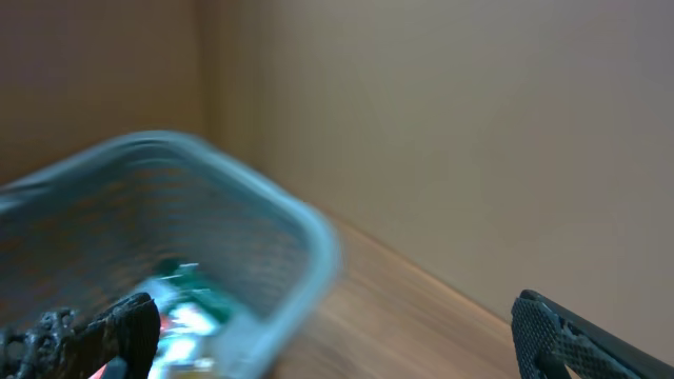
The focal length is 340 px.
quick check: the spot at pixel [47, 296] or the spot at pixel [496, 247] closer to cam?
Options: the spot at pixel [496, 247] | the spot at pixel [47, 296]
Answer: the spot at pixel [47, 296]
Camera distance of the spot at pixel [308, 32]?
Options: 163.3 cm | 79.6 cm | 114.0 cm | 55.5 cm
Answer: 55.5 cm
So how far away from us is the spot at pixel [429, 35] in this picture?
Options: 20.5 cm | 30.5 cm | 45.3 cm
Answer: 45.3 cm
